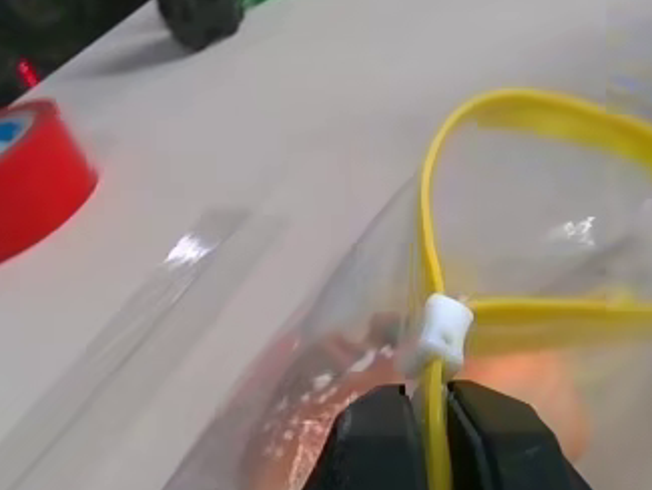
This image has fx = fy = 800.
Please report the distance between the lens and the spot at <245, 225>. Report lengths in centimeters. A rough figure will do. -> 34 centimeters from the camera.
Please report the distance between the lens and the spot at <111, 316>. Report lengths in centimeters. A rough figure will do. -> 33 centimeters from the camera.
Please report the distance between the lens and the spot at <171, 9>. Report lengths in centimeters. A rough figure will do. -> 58 centimeters from the camera.
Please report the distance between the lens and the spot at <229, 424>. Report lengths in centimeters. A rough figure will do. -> 24 centimeters from the camera.
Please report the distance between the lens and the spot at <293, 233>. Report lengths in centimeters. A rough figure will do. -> 32 centimeters from the camera.
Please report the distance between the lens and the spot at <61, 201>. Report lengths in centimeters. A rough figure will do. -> 43 centimeters from the camera.
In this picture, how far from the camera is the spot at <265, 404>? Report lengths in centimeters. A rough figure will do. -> About 24 centimeters.
